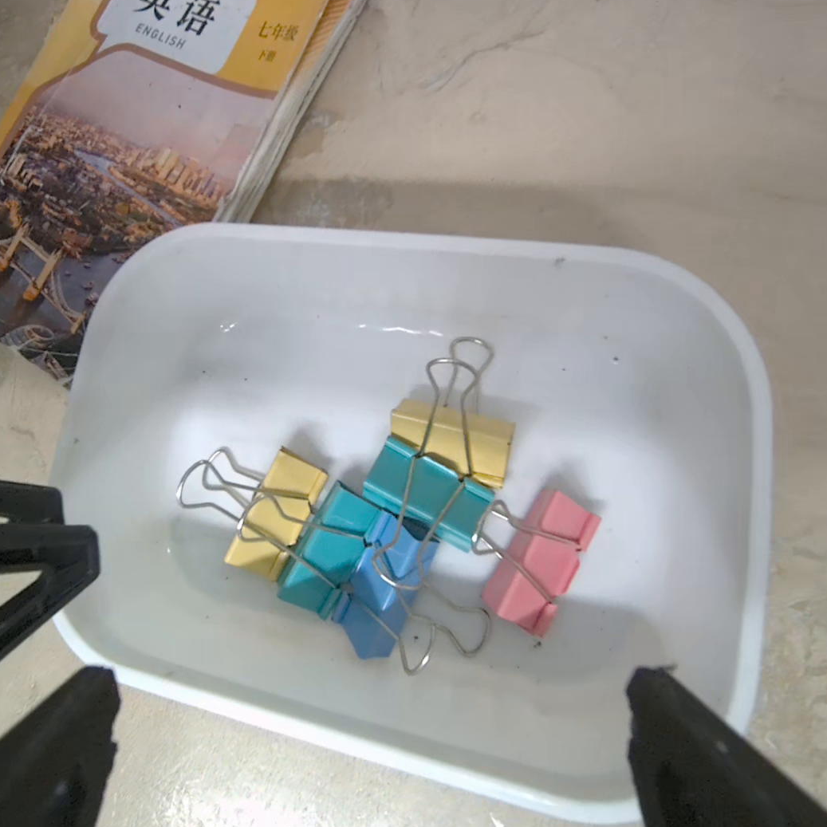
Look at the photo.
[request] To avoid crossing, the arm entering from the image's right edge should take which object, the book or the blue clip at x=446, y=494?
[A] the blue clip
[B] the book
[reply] [A]
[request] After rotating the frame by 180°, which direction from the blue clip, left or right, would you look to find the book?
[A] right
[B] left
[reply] [A]
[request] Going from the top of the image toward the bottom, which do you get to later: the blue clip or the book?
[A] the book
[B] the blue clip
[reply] [B]
